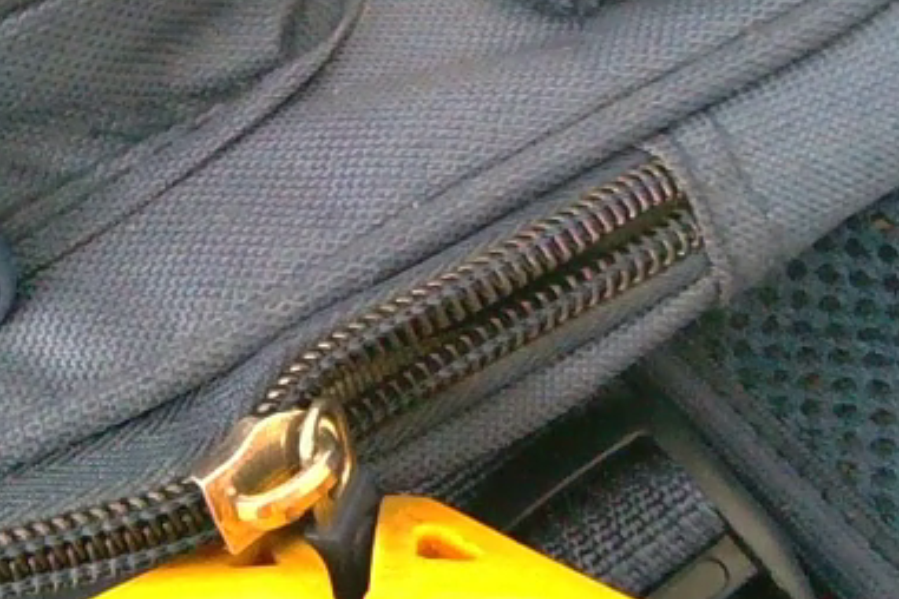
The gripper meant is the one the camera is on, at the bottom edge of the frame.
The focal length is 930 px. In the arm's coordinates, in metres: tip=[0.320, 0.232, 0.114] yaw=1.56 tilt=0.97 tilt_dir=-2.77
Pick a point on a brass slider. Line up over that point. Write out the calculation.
Brass slider: pixel (272, 477)
Spot straight below the gripper: (380, 572)
Error right in the image ≈ 0.002 m
Error up in the image ≈ 0.006 m
Image right, in the arm's axes = (cos(yaw), sin(yaw)) = (cos(1.56), sin(1.56)) = (0.011, 1.000)
Image up, in the arm's axes = (-sin(yaw), cos(yaw)) = (-1.000, 0.011)
Move = error right × image right + error up × image up = 0.002 × (0.011, 1.000) + 0.006 × (-1.000, 0.011) = (-0.006, 0.002) m
New position = tip + move = (0.320, 0.232) + (-0.006, 0.002) = (0.314, 0.234) m
Distance to move = √((-0.006)² + 0.002²) = 0.006 m
Lined up before the move (within 0.02 m)? 0.006 < 0.02, so yes
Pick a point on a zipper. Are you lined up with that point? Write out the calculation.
Zipper: pixel (532, 284)
Spot straight below the gripper: (380, 572)
Error right in the image ≈ 0.020 m
Error up in the image ≈ 0.026 m
Image right, in the arm's axes = (cos(yaw), sin(yaw)) = (cos(1.56), sin(1.56)) = (0.011, 1.000)
Image up, in the arm's axes = (-sin(yaw), cos(yaw)) = (-1.000, 0.011)
Move = error right × image right + error up × image up = 0.020 × (0.011, 1.000) + 0.026 × (-1.000, 0.011) = (-0.026, 0.020) m
New position = tip + move = (0.320, 0.232) + (-0.026, 0.020) = (0.294, 0.252) m
Distance to move = √((-0.026)² + 0.020²) = 0.033 m
Lined up (within 0.02 m)? 0.033 ≥ 0.02, so no
